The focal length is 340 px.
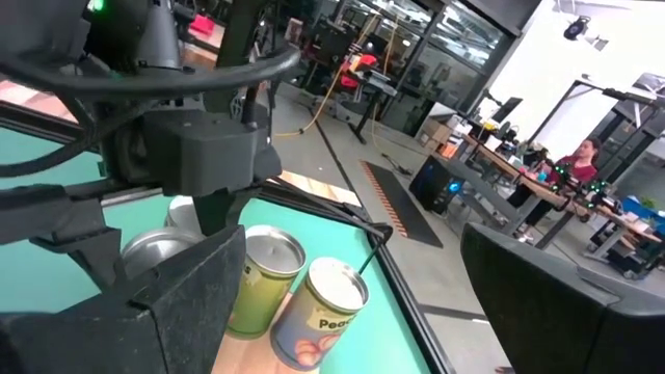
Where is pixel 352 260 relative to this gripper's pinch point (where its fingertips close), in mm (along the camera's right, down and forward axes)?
(28, 120, 525)

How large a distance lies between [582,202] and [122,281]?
12.272ft

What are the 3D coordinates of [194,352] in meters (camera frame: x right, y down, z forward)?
(-0.030, 0.036, 0.073)

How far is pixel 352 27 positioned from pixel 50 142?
406.0 centimetres

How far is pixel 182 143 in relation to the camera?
0.164 m

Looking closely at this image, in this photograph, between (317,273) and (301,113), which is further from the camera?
(301,113)

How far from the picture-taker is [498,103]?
13.548ft

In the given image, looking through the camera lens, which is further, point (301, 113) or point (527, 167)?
point (301, 113)

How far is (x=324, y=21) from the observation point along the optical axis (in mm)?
3920

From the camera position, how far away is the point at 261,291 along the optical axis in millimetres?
321

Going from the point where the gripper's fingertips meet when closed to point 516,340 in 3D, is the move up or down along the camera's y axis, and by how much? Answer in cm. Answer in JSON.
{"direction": "down", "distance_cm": 1.9}

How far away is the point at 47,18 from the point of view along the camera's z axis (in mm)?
121

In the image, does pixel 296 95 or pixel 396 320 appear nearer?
pixel 396 320

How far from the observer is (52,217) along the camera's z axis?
157 mm

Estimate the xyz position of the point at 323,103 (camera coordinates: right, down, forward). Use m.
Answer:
(-0.114, -1.125, 4.571)

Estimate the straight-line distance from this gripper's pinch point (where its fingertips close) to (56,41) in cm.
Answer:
14.2

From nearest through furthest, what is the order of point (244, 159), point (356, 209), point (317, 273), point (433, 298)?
point (244, 159) < point (317, 273) < point (356, 209) < point (433, 298)

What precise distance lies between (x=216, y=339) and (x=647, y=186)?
5788 mm

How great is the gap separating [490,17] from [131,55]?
5.850 m

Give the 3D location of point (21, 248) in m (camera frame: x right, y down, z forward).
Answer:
(-0.333, 0.067, 0.357)

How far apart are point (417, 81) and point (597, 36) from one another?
2369 millimetres

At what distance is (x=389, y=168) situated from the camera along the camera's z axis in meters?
4.254

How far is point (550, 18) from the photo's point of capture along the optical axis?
478.8 cm

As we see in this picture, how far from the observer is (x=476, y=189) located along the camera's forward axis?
3415 millimetres

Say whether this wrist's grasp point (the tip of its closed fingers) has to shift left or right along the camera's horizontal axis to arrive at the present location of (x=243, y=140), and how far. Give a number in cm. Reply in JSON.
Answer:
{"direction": "left", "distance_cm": 5.8}

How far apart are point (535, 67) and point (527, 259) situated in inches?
230.51

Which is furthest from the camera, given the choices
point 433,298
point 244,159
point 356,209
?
point 433,298
